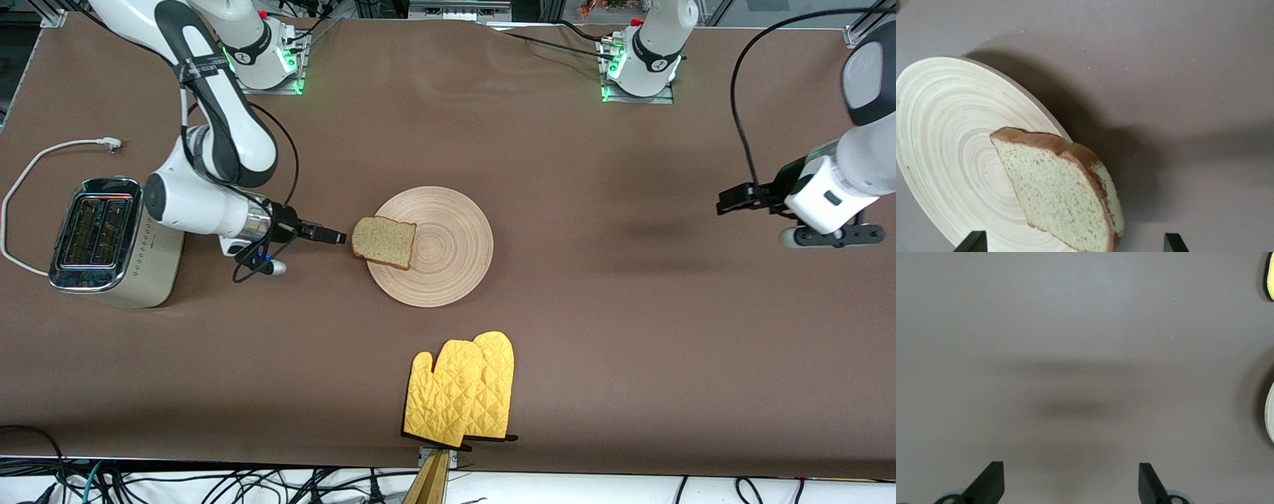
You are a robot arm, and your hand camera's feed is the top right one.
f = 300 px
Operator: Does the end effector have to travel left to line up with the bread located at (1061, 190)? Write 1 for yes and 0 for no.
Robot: 1
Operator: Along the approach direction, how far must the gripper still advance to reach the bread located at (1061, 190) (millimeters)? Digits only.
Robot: 88
